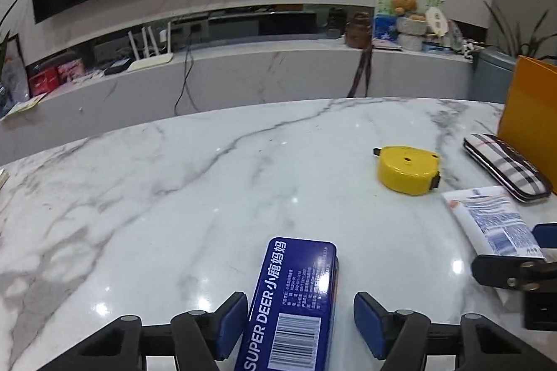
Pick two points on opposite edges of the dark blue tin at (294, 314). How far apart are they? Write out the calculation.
Physical size ≈ 3.7 cm
Opposite edges: (250, 308), (331, 320)
Apparent size = sqrt((331 - 250)^2 + (320 - 308)^2) = 82 px
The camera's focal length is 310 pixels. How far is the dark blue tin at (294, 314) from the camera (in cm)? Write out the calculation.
Depth = focal length * physical size / apparent size = 310 * 3.7 / 82 = 14.0 cm
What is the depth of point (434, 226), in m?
0.210
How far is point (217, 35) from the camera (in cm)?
120.5
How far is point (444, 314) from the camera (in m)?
0.157
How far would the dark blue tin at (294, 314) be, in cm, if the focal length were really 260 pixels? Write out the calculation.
Depth = focal length * physical size / apparent size = 260 * 3.7 / 82 = 11.7 cm
